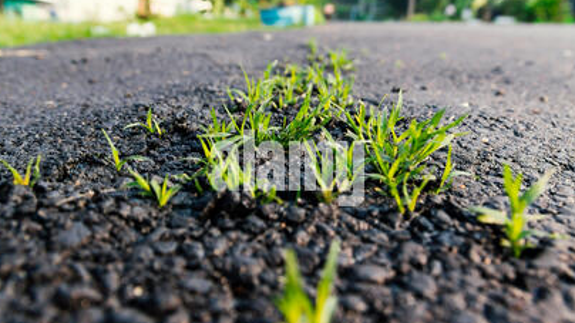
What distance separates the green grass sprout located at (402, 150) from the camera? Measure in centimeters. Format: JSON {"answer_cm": 28.7}
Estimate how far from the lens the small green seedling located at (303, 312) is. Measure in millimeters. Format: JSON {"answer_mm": 184}
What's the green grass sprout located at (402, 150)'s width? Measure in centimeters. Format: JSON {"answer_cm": 7.2}
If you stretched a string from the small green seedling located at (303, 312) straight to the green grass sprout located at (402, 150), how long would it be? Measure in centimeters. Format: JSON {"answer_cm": 14.1}
